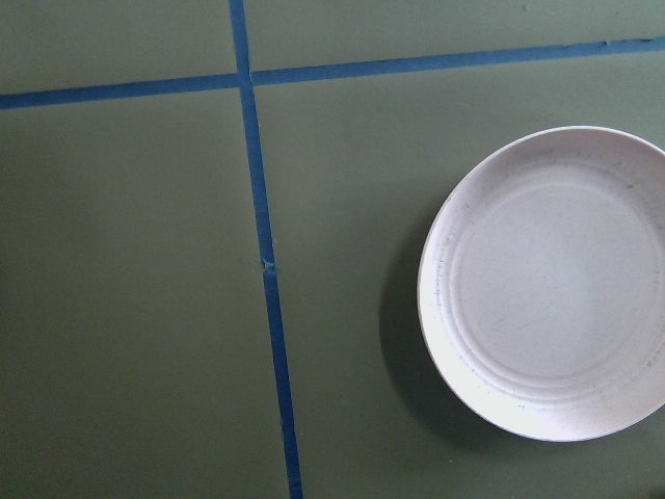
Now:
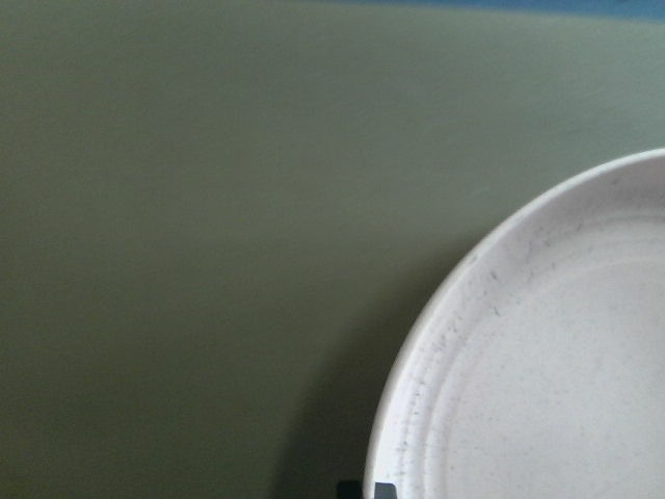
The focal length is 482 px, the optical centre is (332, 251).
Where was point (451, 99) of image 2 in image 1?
[489, 104]
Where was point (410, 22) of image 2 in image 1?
[467, 70]
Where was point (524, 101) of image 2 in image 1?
[526, 101]
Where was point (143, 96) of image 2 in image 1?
[349, 119]
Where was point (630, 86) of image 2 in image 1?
[582, 87]
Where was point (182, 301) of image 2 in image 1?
[370, 211]
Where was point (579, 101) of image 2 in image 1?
[555, 97]
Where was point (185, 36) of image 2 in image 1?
[365, 90]
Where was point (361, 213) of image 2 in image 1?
[449, 163]
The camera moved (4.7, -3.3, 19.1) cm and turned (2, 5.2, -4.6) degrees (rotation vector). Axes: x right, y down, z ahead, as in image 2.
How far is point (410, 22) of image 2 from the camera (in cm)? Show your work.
Match in image 1: (467, 70)
Lens distortion: small
With the camera's turn undone = (467, 70) rotated by (-2, -5.2, 4.6) degrees = (432, 102)
Disparity in y = 102 − 22 = 80 px
Pixels from centre = 102 − 251 = -149 px
Depth = (focal length × move down − pixels from centre × move ahead) ÷ disparity = (482 × (-3.3) − (-149) × 19.1) ÷ 80 = (-1590.6 − (-2845.9)) ÷ 80 = 1255.3 ÷ 80 = 15.7 cm
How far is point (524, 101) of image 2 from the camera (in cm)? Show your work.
Match in image 1: (526, 101)
Lens distortion: small
With the camera's turn undone = (526, 101) rotated by (-2, -5.2, 4.6) degrees = (485, 137)
Disparity in x = 485 − 524 = -39 px
Pixels from centre = 485 − 332 = 153 px
Depth = (focal length × move right − pixels from centre × move ahead) ÷ disparity = (482 × 4.7 − 153 × 19.1) ÷ (-39) = (2265.4 − 2922.3) ÷ (-39) = -656.9 ÷ (-39) = 16.8 cm
